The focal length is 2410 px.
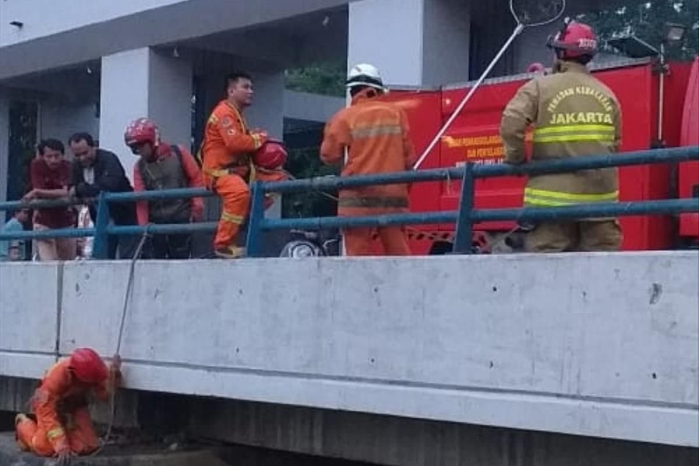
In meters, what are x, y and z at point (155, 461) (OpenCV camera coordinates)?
(-1.34, 1.58, 16.71)

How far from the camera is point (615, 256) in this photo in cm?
1163

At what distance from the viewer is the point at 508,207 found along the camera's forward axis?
18.4 m

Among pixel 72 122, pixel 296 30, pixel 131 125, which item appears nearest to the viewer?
pixel 131 125

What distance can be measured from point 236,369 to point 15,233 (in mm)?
5564

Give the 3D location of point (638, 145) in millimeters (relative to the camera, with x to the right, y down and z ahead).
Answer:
(2027, -614, 16903)

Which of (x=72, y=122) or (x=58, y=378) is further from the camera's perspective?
(x=72, y=122)

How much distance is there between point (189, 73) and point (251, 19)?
3667 millimetres

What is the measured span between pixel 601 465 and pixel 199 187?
20.1 feet

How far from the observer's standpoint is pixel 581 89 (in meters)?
12.7

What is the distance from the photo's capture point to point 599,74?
17.3 meters

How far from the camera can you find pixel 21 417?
1767 cm

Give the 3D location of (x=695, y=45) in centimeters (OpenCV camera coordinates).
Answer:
(634, -343, 4414)

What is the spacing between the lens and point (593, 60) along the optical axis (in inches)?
726

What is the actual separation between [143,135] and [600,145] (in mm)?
6434

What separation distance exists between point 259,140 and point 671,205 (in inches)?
237

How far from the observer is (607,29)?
43.0 metres

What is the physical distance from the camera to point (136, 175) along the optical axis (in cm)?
1928

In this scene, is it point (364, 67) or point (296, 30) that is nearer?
point (364, 67)

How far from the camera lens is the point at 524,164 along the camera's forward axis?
502 inches

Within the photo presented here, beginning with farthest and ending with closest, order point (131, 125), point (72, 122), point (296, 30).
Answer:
point (72, 122) → point (296, 30) → point (131, 125)

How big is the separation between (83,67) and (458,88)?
13284mm
